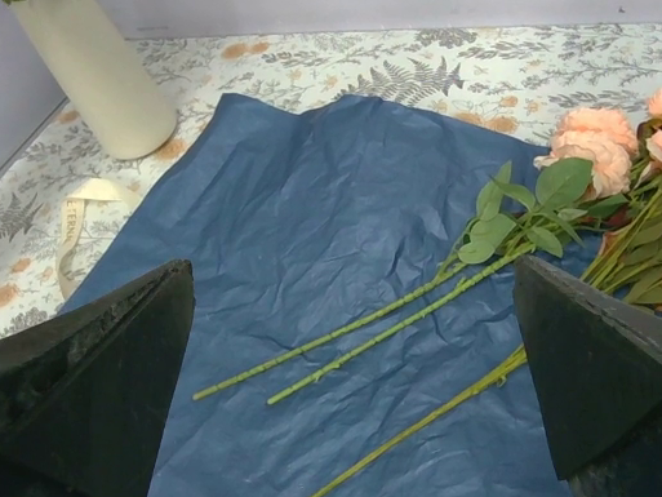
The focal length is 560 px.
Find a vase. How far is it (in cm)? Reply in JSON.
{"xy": [123, 106], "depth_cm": 64.0}
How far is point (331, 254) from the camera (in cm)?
49.1
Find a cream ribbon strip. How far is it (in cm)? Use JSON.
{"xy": [101, 190], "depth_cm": 65.1}
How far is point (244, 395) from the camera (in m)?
0.445
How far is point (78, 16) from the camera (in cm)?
56.9
